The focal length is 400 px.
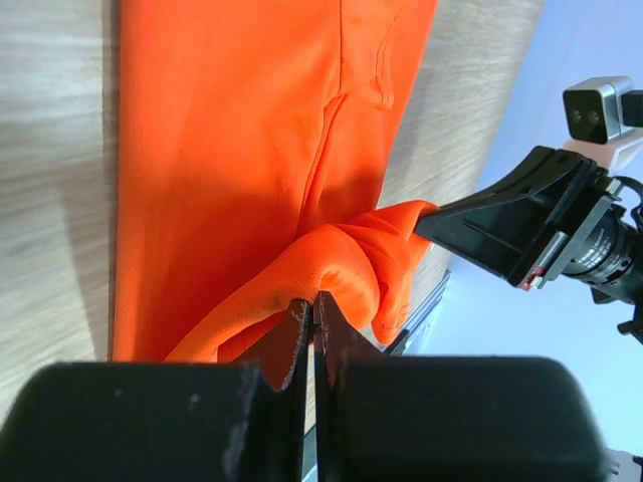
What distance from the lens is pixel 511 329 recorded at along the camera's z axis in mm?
807

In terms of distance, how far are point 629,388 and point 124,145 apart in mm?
905

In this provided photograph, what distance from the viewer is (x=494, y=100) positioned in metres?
0.55

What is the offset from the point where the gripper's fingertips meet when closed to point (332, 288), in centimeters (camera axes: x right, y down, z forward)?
(0.7, 0.1, 2.0)

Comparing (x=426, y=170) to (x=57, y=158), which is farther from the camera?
(x=426, y=170)

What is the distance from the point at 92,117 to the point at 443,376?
0.460 ft

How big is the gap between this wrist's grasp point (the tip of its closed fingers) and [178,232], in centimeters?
6.8

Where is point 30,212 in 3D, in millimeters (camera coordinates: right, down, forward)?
(-95, -10, 126)

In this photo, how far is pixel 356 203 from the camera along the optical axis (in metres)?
0.28

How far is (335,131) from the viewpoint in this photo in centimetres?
23.0

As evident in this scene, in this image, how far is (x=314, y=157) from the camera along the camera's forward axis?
223 millimetres

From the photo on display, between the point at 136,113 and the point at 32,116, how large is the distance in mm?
30

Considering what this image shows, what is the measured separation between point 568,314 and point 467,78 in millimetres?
533

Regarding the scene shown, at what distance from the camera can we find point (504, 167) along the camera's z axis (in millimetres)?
680

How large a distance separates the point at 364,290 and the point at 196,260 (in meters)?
0.08

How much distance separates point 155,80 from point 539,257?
261 millimetres

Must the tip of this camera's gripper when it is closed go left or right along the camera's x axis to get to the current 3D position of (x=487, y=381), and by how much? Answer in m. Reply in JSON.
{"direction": "right", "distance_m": 0.017}

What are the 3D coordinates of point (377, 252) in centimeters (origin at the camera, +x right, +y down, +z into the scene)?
(3.1, 0.5, 22.0)

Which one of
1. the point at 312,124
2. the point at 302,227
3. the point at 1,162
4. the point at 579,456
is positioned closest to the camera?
the point at 579,456

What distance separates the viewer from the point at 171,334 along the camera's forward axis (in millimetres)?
191

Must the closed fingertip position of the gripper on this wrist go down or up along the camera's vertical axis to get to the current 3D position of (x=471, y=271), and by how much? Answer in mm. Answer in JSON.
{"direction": "down", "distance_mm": 40}

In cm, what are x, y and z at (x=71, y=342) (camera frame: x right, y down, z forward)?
(-10.2, 4.1, 15.9)

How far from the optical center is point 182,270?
183mm

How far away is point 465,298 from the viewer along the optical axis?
33.21 inches

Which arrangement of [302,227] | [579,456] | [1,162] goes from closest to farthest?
[579,456]
[1,162]
[302,227]

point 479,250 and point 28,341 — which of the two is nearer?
point 28,341

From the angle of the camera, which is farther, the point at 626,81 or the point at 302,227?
the point at 626,81
